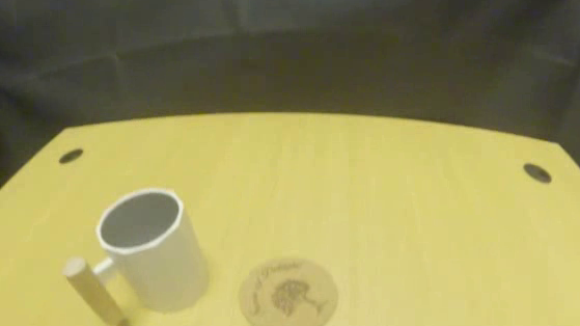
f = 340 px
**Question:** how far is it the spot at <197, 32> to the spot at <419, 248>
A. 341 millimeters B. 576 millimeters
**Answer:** B.

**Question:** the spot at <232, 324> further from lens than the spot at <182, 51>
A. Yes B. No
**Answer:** B.

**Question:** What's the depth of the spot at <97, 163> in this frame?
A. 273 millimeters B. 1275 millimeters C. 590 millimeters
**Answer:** C.

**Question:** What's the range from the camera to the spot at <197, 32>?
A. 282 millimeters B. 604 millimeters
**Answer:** B.

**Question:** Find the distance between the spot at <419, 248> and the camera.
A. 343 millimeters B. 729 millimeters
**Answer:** A.

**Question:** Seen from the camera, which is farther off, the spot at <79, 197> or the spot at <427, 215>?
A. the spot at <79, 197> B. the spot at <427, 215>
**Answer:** A.

